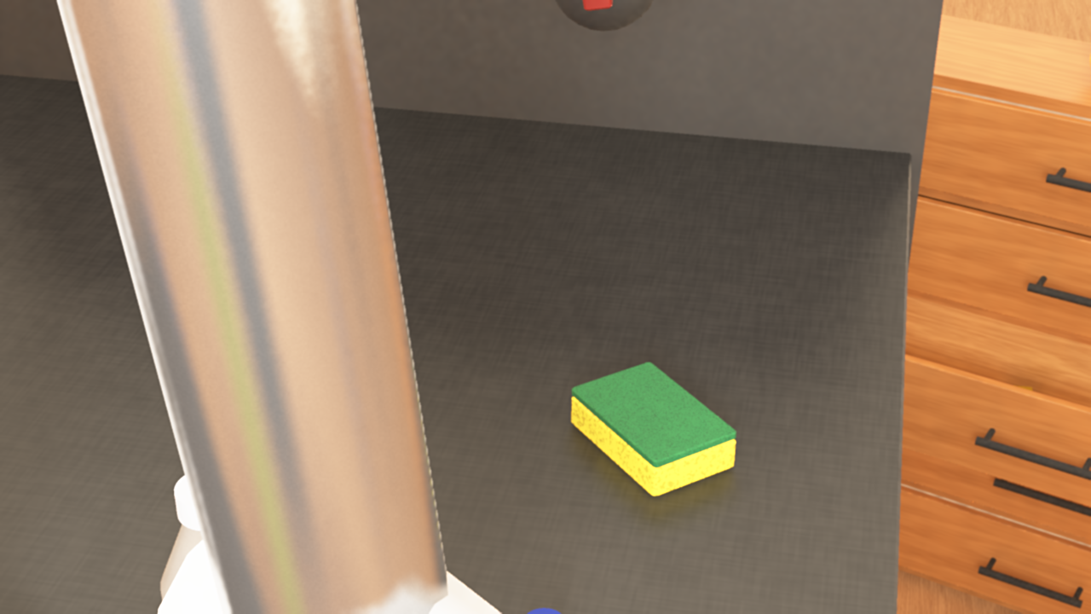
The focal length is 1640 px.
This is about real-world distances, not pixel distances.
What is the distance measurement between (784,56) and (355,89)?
1032 mm

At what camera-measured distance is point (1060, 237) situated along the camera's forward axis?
197.5cm

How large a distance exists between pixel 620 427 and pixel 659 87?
519 mm

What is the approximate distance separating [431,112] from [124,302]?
40.9 cm

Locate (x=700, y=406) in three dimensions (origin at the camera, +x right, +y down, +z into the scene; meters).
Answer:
(0.100, 0.064, 1.059)

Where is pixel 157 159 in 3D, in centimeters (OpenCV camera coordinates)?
(-10.3, -3.9, 43.4)

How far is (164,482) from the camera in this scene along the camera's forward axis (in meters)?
1.034

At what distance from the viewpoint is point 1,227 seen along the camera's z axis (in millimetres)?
1332

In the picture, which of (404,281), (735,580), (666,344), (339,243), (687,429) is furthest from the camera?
(404,281)

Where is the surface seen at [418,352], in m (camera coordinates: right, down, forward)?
(-0.090, 0.032, 1.168)

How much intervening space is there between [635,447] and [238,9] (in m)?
0.646

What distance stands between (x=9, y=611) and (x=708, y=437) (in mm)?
427

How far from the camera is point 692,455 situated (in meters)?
1.023

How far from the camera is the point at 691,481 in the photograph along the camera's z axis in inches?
40.62

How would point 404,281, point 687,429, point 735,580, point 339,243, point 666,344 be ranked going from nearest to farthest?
1. point 339,243
2. point 735,580
3. point 687,429
4. point 666,344
5. point 404,281

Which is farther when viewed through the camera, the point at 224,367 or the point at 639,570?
the point at 639,570

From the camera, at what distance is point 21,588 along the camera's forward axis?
3.102 ft

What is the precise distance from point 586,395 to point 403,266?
26.4cm

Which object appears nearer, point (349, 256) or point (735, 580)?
point (349, 256)

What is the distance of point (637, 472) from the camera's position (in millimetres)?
1029

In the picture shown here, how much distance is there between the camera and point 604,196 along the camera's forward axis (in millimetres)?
1383

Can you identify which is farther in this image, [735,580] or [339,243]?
[735,580]

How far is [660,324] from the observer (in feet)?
3.945
